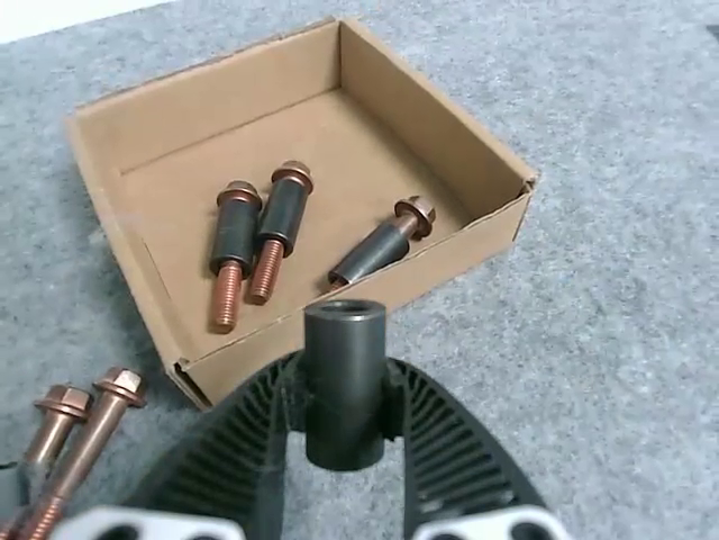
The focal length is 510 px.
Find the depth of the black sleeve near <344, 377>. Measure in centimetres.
Close to 10.0 centimetres.

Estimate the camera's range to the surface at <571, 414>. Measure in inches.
Maybe 7.2 inches.

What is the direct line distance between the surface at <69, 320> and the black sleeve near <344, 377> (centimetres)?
It comes to 16.6 centimetres.

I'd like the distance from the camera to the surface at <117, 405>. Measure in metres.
Looks like 0.181 metres.

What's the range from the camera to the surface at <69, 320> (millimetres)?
Close to 213 millimetres.

